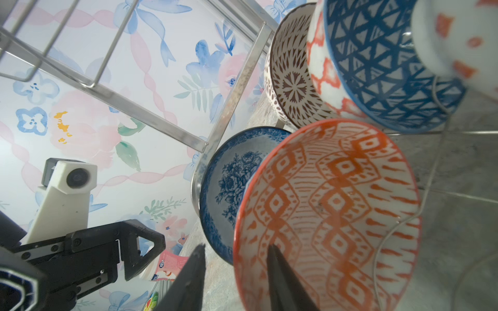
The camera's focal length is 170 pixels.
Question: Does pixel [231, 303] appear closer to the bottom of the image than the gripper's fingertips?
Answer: yes

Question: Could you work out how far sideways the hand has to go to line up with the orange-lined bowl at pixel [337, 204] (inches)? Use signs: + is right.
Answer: 3.2

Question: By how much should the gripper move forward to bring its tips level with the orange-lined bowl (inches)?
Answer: 1.7

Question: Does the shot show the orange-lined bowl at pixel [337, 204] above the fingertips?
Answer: yes

